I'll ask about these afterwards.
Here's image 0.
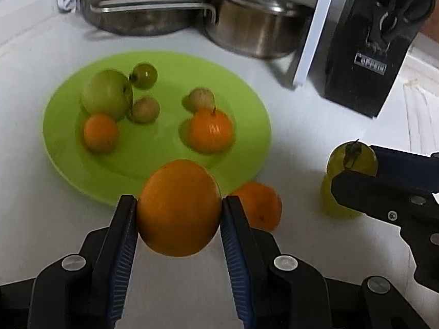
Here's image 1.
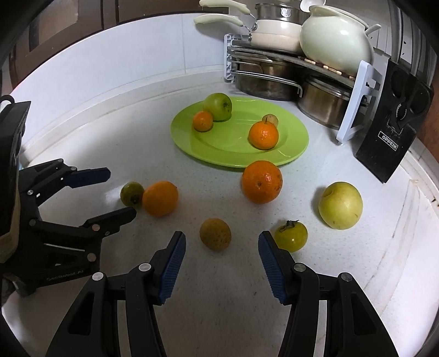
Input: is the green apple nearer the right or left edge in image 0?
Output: left
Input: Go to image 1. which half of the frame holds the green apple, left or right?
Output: right
